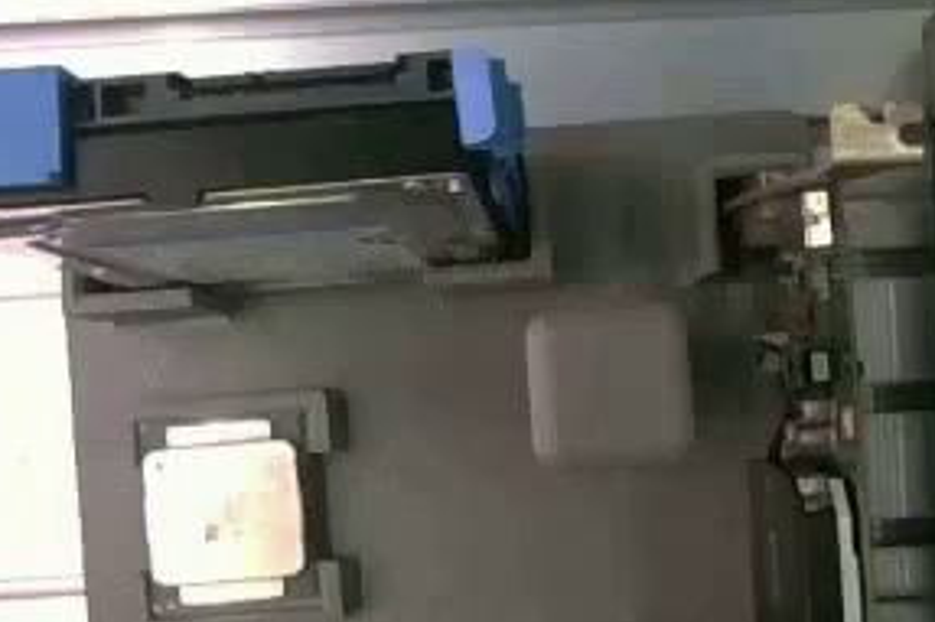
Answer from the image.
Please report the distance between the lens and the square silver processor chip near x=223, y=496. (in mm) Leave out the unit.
350
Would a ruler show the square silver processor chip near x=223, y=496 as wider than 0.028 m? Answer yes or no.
Yes.
